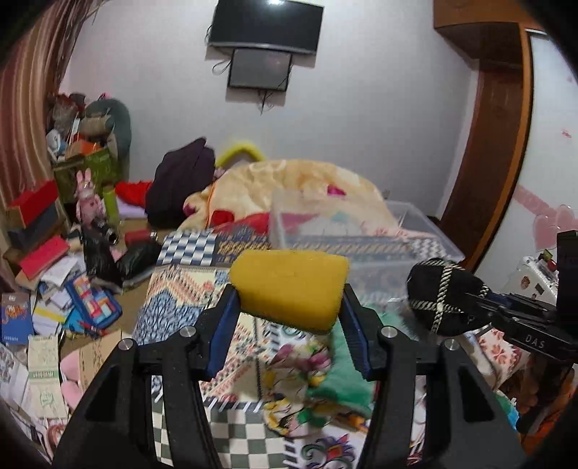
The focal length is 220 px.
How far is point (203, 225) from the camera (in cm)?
60.2
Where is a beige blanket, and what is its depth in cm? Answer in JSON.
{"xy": [244, 191], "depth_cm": 78.4}
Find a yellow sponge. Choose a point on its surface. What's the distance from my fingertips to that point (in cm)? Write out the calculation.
Where the fingertips would meet: at (289, 290), depth ≈ 13.1 cm
Yellow sponge: at (296, 289), depth ≈ 10.5 cm
Forward = object depth - fingertip depth = 10.5 - 13.1 = -2.6 cm
Right of the fingertips ≈ 0.3 cm
Down from the fingertips ≈ -0.8 cm
Straight-line distance = √(forward² + right² + down²) = √((-2.6)² + 0.3² + (-0.8)²) = 2.7 cm
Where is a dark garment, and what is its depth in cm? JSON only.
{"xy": [185, 170], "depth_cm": 77.6}
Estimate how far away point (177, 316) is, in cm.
21.2
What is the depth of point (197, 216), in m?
0.608
